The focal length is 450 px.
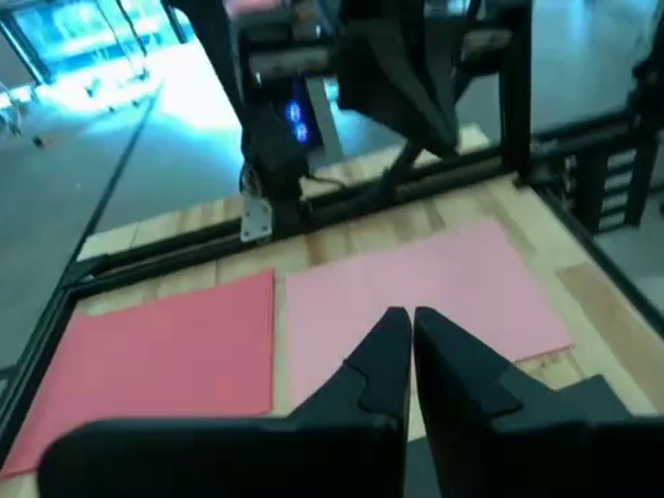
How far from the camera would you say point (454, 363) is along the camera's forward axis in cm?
7.3

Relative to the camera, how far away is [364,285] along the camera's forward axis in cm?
60.1

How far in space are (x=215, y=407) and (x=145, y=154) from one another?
324.2cm

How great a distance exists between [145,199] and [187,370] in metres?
2.517

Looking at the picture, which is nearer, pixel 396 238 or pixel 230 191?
pixel 396 238

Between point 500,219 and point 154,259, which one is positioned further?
point 154,259

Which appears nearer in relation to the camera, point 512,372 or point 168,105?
point 512,372

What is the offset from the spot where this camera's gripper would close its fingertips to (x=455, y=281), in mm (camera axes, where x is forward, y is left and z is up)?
(455, -139, -22)

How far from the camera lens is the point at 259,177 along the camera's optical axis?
660 mm

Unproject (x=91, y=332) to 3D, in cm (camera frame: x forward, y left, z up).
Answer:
(68.3, 34.7, -12.2)

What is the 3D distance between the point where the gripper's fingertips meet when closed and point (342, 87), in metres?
0.188

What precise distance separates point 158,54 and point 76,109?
98.8 centimetres

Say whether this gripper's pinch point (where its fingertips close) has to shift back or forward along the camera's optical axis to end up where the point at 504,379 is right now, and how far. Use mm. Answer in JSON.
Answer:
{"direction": "back", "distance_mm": 42}

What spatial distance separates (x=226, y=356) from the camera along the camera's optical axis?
1.896ft

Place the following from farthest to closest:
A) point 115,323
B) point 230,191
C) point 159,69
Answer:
point 159,69
point 230,191
point 115,323

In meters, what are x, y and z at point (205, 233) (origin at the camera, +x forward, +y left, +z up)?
(0.772, 0.209, 0.027)

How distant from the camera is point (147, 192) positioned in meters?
2.924

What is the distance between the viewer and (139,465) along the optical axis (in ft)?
0.119

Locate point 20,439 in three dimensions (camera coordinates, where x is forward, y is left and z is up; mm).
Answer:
(570, 373, -229)

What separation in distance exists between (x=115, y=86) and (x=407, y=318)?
5526 mm

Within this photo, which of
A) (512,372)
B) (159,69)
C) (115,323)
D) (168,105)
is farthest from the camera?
(159,69)

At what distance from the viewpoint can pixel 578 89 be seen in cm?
233.9

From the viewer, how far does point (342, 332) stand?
553 millimetres

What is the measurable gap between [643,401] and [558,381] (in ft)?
0.249

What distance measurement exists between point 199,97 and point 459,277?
4046 mm

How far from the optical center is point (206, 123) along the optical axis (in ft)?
11.730

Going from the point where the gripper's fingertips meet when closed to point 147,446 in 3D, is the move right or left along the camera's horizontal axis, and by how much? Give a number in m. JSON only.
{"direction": "left", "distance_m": 0.035}
